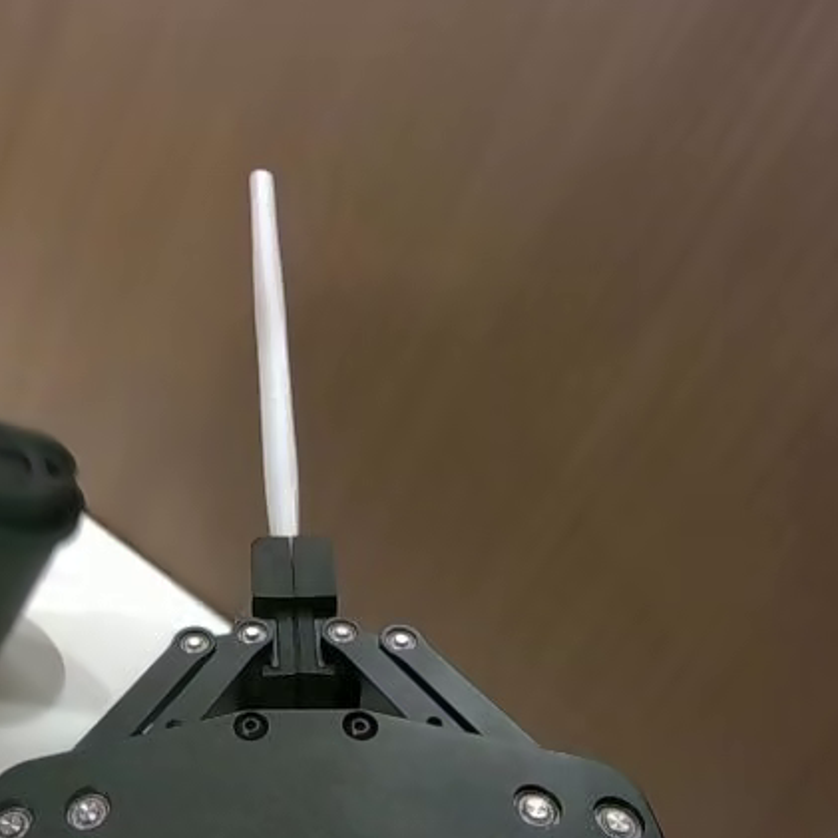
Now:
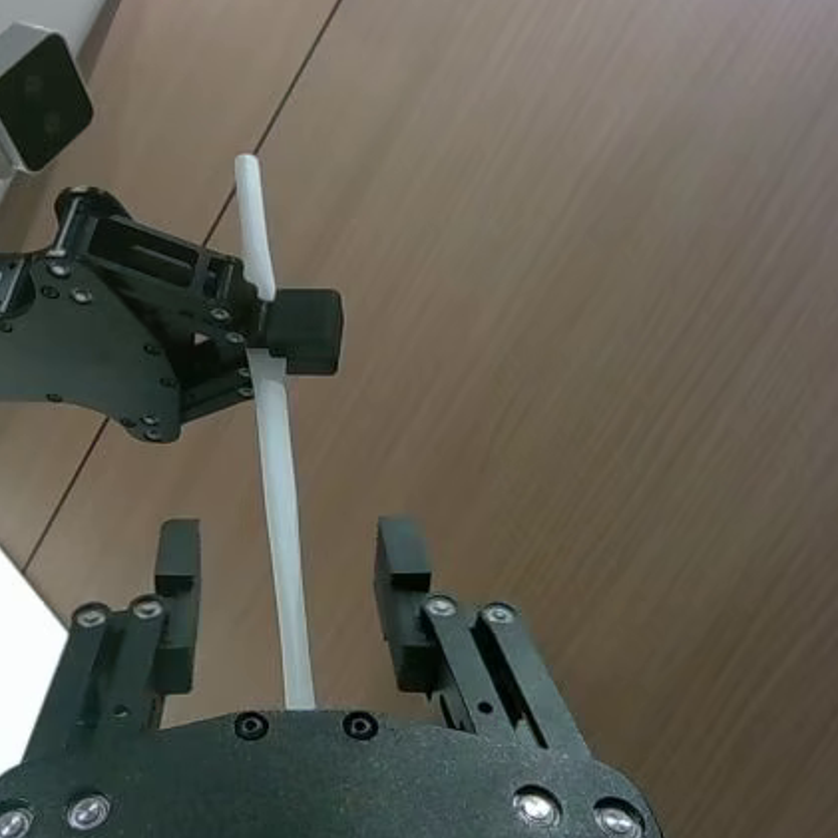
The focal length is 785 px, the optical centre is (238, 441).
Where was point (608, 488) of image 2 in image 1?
[435, 100]
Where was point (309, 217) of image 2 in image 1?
out of view
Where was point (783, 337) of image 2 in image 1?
out of view
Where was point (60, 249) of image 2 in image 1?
moved
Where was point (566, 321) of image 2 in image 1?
out of view
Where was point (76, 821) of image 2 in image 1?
on the gripper
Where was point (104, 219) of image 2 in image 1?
moved
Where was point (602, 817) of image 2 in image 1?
on the gripper
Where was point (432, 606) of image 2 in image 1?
on the gripper
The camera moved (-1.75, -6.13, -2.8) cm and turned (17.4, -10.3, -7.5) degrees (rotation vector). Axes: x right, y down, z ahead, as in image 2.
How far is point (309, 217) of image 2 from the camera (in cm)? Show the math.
Match in image 1: out of view, so can't triangulate
Depth by eye ~ 67.3 cm
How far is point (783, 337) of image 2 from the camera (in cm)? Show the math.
Match in image 1: out of view, so can't triangulate
Depth by eye ~ 42.0 cm
